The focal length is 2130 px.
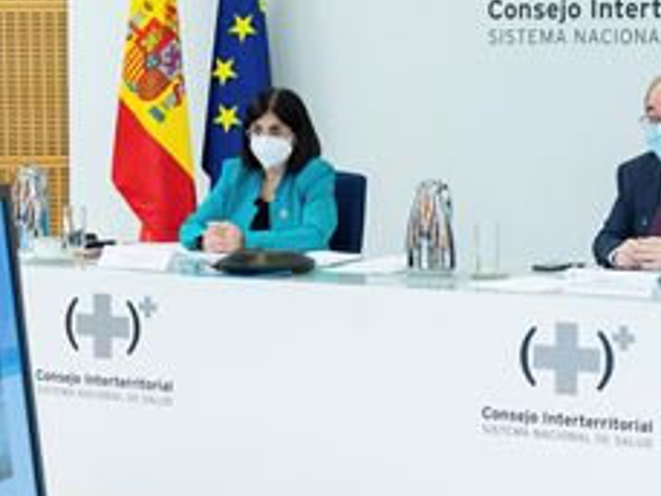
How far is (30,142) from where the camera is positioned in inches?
353

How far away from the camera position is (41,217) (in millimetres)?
6171

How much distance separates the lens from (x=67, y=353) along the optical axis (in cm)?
586

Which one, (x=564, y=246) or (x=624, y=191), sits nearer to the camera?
(x=624, y=191)

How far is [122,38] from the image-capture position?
8232mm

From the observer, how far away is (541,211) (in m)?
7.39

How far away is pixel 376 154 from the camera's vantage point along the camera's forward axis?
25.2ft

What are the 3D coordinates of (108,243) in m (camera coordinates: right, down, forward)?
(-0.66, -0.01, 6.33)

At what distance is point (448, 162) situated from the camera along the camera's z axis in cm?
756

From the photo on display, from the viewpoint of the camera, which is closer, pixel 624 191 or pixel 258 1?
pixel 624 191

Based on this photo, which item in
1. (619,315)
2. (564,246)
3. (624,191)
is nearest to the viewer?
(619,315)

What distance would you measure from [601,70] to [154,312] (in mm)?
2225

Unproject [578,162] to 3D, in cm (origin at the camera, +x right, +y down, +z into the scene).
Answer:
(85, -29, 732)

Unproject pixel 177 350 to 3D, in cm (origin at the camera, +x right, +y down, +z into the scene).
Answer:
(-40, 27, 565)

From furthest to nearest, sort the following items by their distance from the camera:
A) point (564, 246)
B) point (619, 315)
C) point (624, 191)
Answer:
point (564, 246) > point (624, 191) > point (619, 315)

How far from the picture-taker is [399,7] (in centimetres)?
760

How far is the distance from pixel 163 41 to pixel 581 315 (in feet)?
10.2

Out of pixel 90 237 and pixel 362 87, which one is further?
pixel 362 87

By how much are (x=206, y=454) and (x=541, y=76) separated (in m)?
2.30

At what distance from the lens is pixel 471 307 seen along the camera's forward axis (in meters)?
5.18

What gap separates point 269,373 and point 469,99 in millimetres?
2248

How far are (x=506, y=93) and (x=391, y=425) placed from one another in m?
2.34

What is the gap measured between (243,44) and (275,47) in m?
0.22
